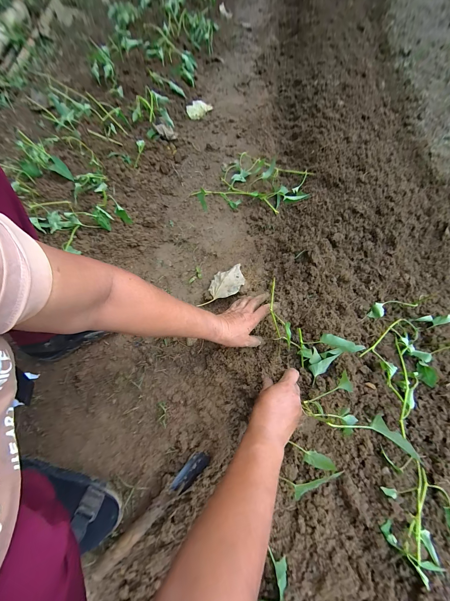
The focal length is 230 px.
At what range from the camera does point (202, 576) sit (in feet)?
0.62

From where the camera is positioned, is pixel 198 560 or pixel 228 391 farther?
pixel 228 391

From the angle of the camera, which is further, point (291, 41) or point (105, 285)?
point (291, 41)

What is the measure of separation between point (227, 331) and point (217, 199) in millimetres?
474

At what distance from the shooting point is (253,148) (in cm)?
80.2

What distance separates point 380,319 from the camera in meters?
0.54

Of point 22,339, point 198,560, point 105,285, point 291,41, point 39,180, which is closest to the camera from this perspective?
point 198,560

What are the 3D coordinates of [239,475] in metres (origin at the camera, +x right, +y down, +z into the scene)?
(0.017, 0.200, 0.265)

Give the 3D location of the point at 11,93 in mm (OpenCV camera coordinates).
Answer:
(-944, -917, 1027)

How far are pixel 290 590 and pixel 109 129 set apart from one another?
46.09 inches

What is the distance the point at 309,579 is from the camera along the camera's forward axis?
14.03 inches

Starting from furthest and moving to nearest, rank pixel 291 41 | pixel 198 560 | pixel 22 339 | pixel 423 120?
pixel 291 41
pixel 423 120
pixel 22 339
pixel 198 560

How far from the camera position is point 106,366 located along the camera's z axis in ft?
1.77

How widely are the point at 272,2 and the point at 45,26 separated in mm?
1241

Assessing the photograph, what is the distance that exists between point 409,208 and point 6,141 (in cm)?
137.3

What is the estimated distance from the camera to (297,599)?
357 millimetres

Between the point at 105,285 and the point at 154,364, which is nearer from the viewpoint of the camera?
the point at 105,285

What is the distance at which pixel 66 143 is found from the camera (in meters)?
0.79

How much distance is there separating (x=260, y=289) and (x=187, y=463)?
0.40 metres

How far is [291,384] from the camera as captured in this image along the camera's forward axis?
1.217 feet

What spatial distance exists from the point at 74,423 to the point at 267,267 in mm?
571

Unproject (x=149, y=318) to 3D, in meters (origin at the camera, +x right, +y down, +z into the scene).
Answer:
(-0.103, 0.024, 0.314)

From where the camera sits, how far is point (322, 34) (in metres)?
1.00
